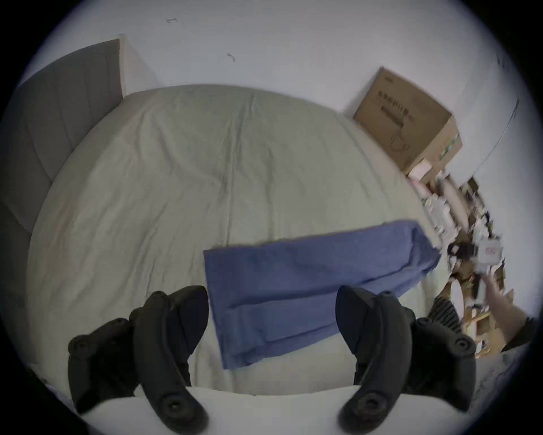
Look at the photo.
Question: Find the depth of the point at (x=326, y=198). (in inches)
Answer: 13.4 in

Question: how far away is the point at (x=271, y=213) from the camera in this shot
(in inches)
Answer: 10.9 in

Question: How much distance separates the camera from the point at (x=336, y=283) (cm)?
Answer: 24.3 cm

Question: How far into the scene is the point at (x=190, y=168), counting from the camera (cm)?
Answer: 28.1 cm

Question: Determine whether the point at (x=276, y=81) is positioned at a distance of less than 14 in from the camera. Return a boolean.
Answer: false

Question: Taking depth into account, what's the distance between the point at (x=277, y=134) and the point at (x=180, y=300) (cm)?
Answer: 47.0 cm

